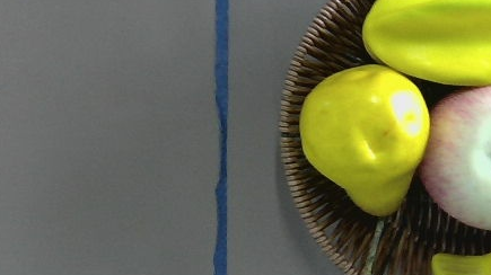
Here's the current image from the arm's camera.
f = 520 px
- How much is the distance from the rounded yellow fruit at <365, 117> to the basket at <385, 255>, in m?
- about 0.105m
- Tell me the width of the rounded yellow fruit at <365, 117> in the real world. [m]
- about 0.070m
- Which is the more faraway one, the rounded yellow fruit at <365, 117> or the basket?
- the basket
